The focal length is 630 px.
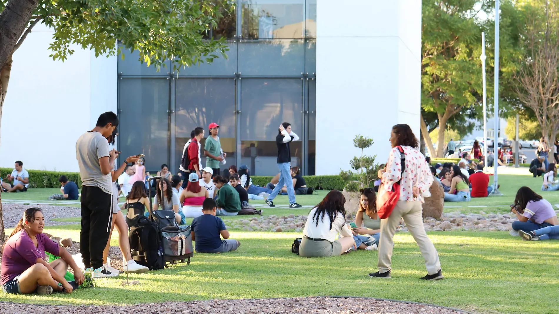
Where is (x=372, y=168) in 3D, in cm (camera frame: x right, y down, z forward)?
(198, 24, 1339)

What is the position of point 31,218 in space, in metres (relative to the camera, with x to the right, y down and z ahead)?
(-2.45, 0.61, 6.18)

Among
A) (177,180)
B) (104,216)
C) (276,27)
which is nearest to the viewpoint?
(104,216)

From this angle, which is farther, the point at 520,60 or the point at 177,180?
the point at 520,60

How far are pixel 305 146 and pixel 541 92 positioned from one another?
71.9 feet

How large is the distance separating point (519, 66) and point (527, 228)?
31988mm

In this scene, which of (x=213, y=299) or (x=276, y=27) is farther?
(x=276, y=27)

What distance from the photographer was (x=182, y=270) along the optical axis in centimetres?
767

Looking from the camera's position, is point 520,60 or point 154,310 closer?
point 154,310

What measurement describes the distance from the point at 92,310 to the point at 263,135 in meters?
18.7

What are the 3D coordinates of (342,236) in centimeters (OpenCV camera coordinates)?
(91, 114, 898)

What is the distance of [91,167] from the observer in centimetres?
670

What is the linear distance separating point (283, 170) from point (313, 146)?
877 centimetres

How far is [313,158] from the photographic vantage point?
2391 cm

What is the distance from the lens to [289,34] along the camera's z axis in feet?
78.6

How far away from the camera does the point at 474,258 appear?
28.0 ft

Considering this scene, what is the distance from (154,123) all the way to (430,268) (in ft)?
63.0

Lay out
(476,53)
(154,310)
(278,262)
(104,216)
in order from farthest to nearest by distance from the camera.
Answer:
1. (476,53)
2. (278,262)
3. (104,216)
4. (154,310)

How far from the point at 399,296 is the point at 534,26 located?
3789 cm

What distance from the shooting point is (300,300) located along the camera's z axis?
5.96 m

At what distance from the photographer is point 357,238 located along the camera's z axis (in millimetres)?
9438

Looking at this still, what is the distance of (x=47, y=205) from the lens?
16.9m

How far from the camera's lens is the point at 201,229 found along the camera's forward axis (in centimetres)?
909
